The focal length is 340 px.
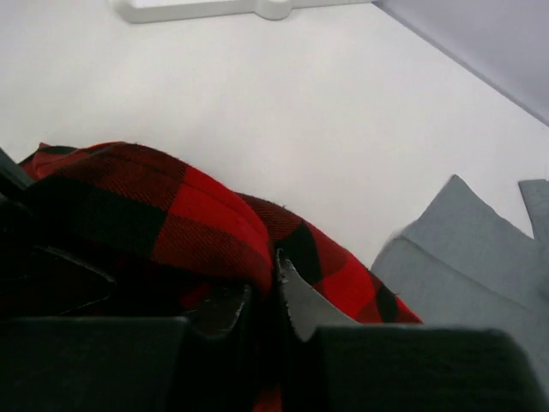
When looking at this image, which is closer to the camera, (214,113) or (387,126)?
(214,113)

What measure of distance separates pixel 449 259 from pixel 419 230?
0.159ft

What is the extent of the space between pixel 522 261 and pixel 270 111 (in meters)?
0.359

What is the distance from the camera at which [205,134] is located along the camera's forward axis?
0.351 meters

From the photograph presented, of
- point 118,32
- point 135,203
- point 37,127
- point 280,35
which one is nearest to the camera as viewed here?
point 135,203

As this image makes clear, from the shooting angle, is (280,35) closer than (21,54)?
No

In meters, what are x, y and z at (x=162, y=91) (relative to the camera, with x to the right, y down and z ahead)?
(-0.118, -0.124, 0.352)

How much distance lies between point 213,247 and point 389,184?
33.4 centimetres

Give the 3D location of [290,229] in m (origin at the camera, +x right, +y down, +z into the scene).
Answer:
(0.008, 0.010, 0.161)

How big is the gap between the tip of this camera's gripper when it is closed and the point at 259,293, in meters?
0.049

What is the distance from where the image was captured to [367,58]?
44.4cm

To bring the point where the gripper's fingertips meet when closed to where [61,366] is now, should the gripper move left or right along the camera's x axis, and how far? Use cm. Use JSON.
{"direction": "left", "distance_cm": 1.6}

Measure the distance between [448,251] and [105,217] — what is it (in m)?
0.386

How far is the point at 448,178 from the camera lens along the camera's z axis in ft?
1.386

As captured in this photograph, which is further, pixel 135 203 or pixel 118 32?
pixel 118 32

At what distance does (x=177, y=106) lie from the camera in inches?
13.84

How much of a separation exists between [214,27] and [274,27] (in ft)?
0.248

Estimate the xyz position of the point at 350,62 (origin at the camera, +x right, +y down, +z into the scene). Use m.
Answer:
(0.099, -0.190, 0.434)

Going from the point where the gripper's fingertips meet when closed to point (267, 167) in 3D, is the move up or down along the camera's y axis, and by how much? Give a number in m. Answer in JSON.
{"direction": "up", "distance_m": 0.064}

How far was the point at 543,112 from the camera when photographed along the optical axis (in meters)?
0.520

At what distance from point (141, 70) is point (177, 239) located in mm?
316

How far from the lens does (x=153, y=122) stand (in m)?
0.340

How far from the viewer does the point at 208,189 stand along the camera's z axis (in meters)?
0.114

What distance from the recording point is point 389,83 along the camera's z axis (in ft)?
1.450

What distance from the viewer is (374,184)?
0.390 meters

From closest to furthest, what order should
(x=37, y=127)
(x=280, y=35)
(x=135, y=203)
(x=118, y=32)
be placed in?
(x=135, y=203) → (x=37, y=127) → (x=118, y=32) → (x=280, y=35)

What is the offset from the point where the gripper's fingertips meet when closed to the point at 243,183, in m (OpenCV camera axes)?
(-0.029, -0.047, 0.198)
